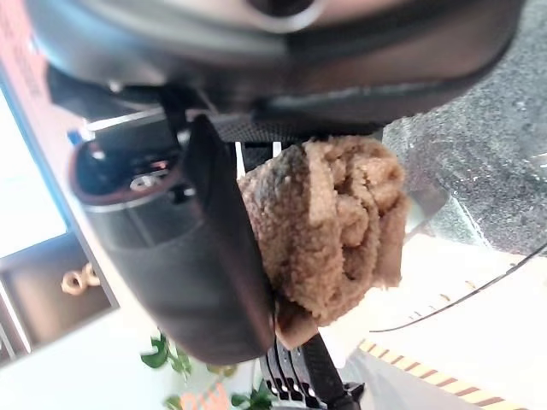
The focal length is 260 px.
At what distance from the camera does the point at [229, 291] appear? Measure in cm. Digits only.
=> 6.5
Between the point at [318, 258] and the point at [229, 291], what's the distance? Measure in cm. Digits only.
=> 2.7
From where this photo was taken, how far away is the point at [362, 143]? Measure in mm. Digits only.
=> 75
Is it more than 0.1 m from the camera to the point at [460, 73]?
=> No.
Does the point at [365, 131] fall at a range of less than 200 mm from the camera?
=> Yes.
